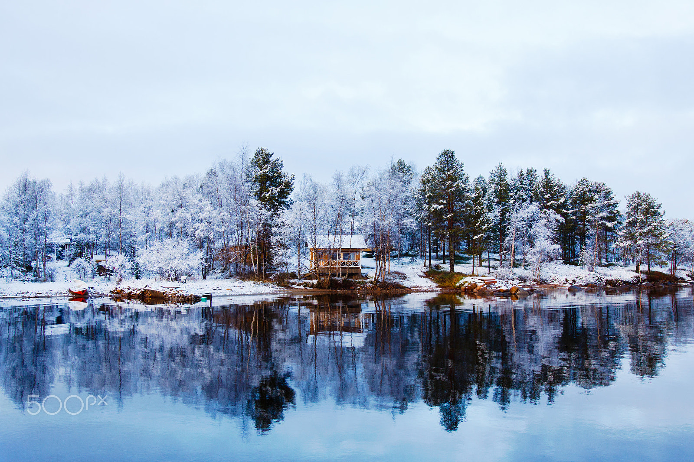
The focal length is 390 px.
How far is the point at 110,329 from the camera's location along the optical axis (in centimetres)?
1894

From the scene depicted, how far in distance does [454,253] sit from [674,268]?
3539 centimetres

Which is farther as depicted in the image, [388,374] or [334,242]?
[334,242]

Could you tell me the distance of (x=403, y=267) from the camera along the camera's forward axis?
59438mm

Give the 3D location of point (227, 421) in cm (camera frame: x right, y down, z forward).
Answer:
(-239, 381, 787)

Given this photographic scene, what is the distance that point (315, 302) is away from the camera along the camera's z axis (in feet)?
106

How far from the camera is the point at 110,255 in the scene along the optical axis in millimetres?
54438

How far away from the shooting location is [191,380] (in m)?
10.4

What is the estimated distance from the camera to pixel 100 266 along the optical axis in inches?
2247

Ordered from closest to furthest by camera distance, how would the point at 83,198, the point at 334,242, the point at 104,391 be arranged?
the point at 104,391 → the point at 334,242 → the point at 83,198

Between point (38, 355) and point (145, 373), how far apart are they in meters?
5.45

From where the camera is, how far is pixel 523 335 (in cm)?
1659

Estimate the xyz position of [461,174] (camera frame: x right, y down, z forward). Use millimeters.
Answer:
(16248, -8078, 55812)

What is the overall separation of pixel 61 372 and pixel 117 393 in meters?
3.10

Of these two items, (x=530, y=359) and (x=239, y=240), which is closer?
(x=530, y=359)

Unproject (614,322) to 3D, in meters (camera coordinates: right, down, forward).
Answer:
(14.00, 4.77, 20.59)

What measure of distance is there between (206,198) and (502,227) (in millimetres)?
43810

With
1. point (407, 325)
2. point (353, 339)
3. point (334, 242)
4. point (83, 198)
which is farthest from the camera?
point (83, 198)

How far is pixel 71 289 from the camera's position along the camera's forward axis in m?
38.7

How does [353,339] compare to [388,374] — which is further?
[353,339]

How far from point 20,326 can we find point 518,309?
29055 mm

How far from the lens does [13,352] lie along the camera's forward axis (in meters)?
14.1

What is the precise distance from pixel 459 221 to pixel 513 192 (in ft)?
54.4
